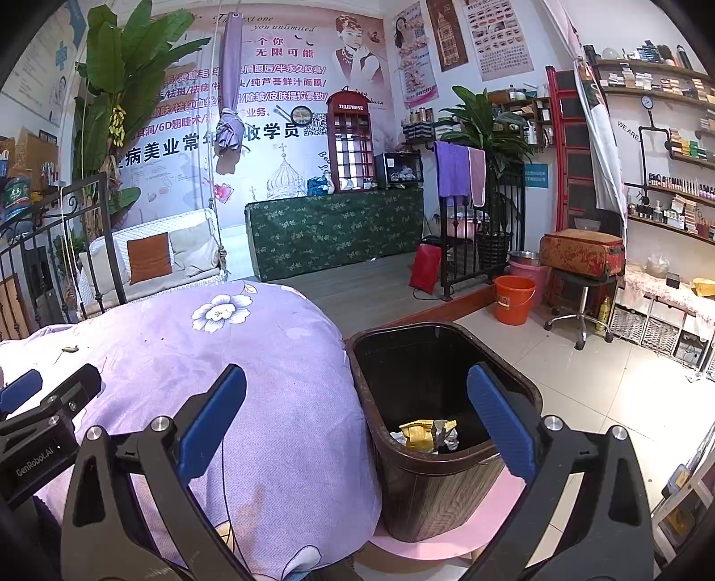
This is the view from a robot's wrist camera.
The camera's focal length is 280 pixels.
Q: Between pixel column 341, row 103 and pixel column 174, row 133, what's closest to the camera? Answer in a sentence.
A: Comparing pixel column 341, row 103 and pixel column 174, row 133, the smaller distance from the camera belongs to pixel column 174, row 133.
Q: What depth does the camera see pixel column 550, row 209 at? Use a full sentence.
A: The distance from the camera to pixel column 550, row 209 comes out to 1.77 metres.
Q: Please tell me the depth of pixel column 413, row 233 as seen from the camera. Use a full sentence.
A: The distance from the camera to pixel column 413, row 233 comes out to 3.08 metres.
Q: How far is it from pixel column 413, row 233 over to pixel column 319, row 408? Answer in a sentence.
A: Pixel column 413, row 233 and pixel column 319, row 408 are 3.00 metres apart.
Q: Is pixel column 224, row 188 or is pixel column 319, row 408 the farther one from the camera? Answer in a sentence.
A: In this photo, of pixel column 224, row 188 and pixel column 319, row 408, the more distant one is pixel column 224, row 188.
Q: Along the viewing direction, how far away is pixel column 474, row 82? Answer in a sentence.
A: The distance between the lens and pixel column 474, row 82 is 1.92 metres.
